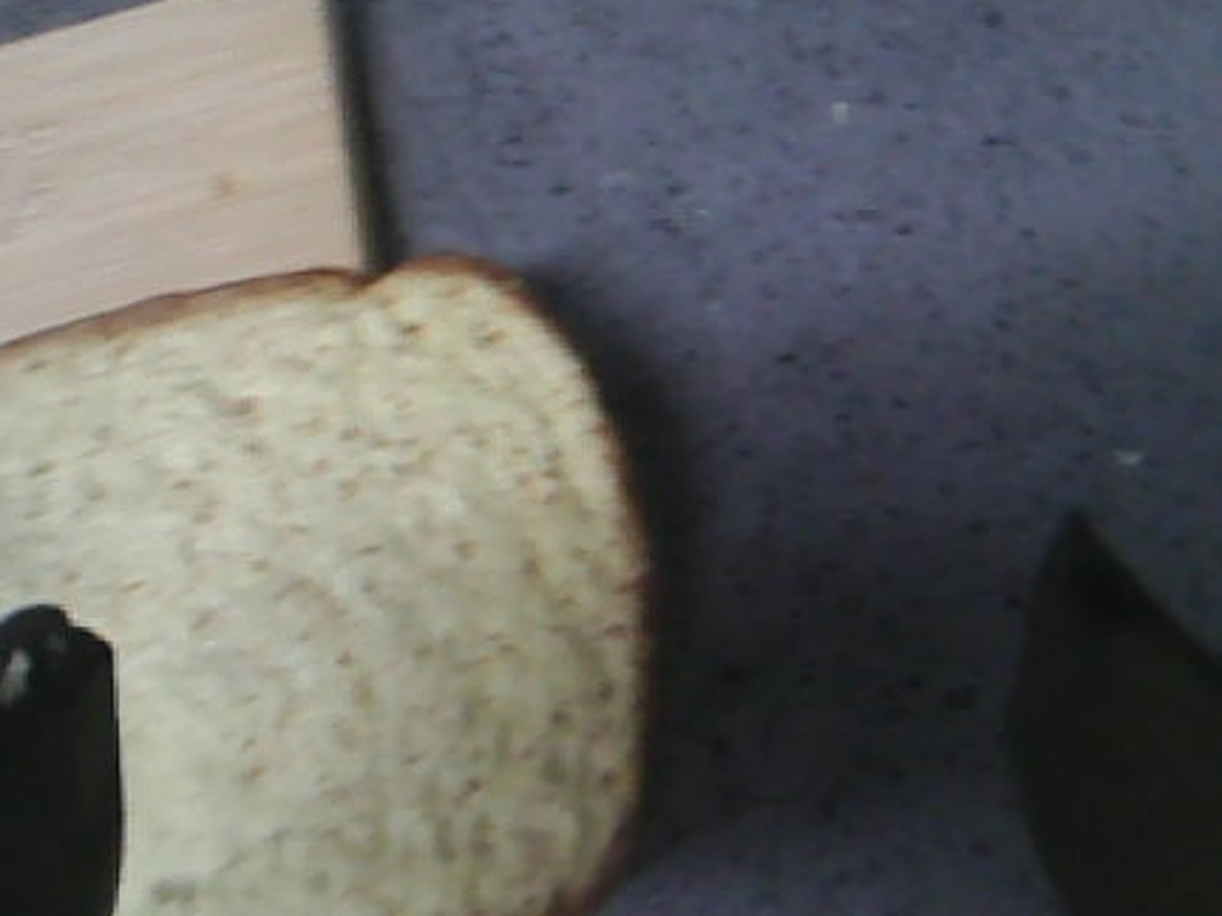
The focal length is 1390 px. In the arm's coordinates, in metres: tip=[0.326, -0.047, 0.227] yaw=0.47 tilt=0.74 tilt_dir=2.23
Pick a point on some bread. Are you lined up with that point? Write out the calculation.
Bread: pixel (330, 503)
Spot straight below the gripper: (685, 771)
Error right in the image ≈ -0.048 m
Error up in the image ≈ 0.038 m
Image right, in the arm's axes = (cos(yaw), sin(yaw)) = (cos(0.47), sin(0.47)) = (0.892, 0.453)
Image up, in the arm's axes = (-sin(yaw), cos(yaw)) = (-0.453, 0.892)
Move = error right · image right + error up · image up = -0.048 · (0.892, 0.453) + 0.038 · (-0.453, 0.892) = (-0.060, 0.012) m
Goal = tip + move = (0.326, -0.047) + (-0.060, 0.012) = (0.266, -0.035) m
Distance to move = √((-0.060)² + 0.012²) = 0.061 m
Lined up (within 0.02 m)? 0.061 ≥ 0.02, so no
